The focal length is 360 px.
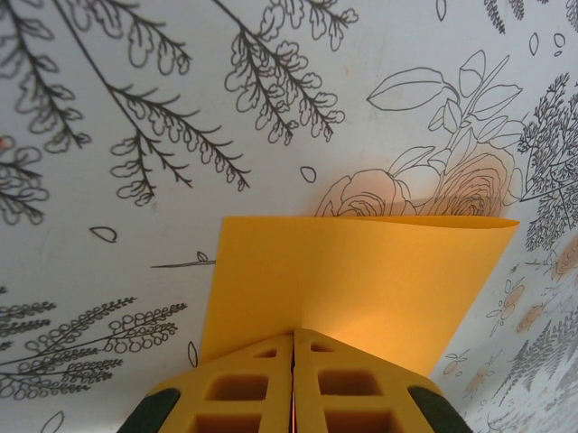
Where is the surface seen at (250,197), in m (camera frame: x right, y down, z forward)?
(-0.006, -0.004, 0.066)

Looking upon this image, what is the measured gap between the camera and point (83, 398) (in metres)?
0.069

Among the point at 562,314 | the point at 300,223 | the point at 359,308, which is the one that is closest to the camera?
the point at 300,223

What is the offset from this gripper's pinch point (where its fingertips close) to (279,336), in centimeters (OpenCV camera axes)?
(-0.3, -0.6, -0.7)

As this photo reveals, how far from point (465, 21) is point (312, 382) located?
7.7cm

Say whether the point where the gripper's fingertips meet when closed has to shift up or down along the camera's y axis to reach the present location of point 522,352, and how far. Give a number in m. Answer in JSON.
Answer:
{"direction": "down", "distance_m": 0.043}

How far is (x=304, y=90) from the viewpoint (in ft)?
0.202

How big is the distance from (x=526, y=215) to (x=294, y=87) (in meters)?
0.108

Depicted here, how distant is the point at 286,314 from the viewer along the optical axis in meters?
0.086

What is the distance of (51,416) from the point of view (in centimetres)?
6.8

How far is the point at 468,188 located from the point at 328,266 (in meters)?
0.048

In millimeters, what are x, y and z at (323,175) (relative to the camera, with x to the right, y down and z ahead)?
(8, -8, 73)

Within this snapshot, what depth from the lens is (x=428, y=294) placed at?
113mm

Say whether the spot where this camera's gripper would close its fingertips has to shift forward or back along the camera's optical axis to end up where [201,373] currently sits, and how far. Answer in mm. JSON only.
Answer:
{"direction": "back", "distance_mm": 24}

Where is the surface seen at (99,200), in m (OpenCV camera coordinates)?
(-0.028, -0.002, 0.054)

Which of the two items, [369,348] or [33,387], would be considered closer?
[33,387]

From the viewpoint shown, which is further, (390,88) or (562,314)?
(562,314)

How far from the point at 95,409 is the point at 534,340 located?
22.8cm

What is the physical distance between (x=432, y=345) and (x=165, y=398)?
0.107 m

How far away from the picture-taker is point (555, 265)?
0.163 meters

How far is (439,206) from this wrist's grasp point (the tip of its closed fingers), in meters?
0.055

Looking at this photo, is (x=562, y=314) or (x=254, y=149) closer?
(x=254, y=149)

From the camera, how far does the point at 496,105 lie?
8.9cm

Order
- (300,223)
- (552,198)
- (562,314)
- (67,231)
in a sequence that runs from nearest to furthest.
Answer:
(67,231) < (300,223) < (552,198) < (562,314)

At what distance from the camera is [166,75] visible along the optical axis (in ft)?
0.165

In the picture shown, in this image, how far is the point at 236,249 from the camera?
0.070 meters
